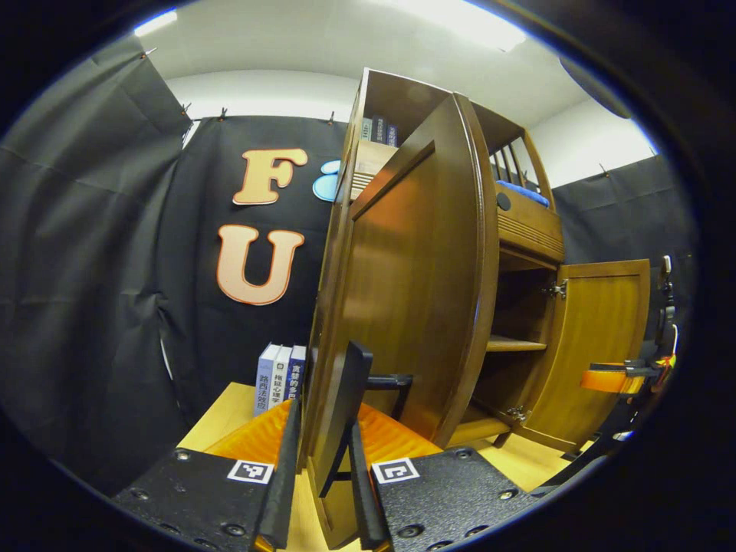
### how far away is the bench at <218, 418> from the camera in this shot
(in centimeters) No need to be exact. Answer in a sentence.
The range from the camera to the bench at <218, 418> is 46 centimeters.

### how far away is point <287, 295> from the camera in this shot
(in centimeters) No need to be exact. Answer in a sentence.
The range from the camera to point <287, 295> is 84 centimeters.

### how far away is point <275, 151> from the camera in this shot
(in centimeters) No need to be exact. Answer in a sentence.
The range from the camera to point <275, 151> is 86 centimeters.

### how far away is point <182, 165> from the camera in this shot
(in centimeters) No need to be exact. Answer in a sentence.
The range from the camera to point <182, 165> is 75 centimeters.

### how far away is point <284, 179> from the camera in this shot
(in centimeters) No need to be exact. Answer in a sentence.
The range from the camera to point <284, 179> is 86 centimeters.

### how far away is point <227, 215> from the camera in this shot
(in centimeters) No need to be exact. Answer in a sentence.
The range from the camera to point <227, 215> is 80 centimeters.

